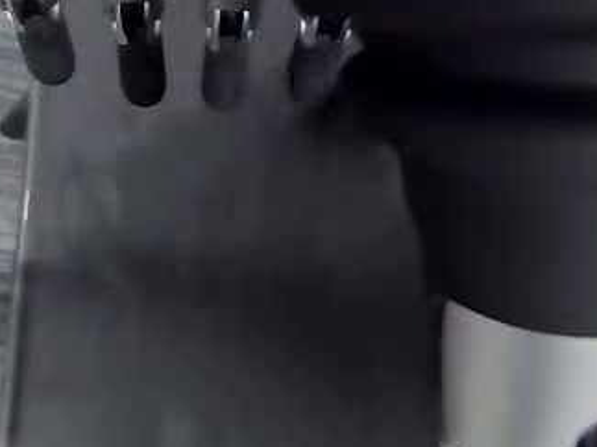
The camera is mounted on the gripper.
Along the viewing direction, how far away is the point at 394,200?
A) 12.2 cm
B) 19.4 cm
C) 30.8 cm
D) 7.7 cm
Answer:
A)
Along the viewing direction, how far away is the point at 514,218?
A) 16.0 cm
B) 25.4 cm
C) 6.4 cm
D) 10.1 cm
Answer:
C)
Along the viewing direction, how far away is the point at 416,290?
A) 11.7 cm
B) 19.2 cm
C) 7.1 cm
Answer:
A)
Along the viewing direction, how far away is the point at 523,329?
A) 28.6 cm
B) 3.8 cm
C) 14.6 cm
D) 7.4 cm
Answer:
D)
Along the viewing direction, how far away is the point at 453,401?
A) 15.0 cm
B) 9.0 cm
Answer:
B)
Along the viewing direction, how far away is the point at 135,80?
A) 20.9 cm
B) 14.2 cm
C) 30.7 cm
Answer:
B)
